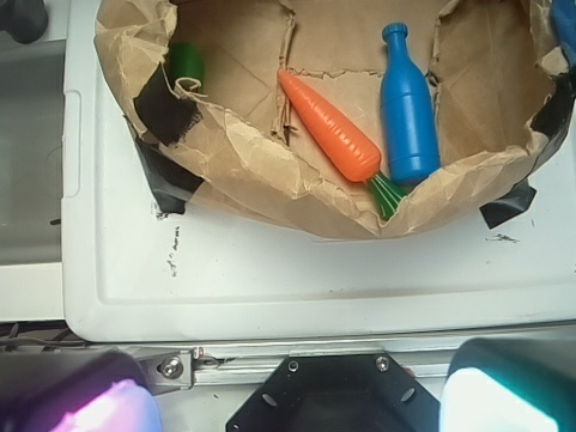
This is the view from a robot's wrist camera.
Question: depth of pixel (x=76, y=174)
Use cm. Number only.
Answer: 29.1

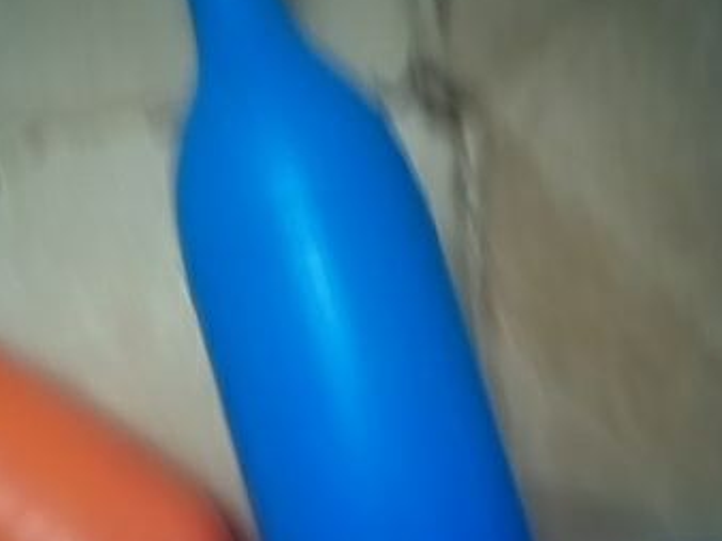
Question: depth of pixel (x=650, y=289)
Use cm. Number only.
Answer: 11.5

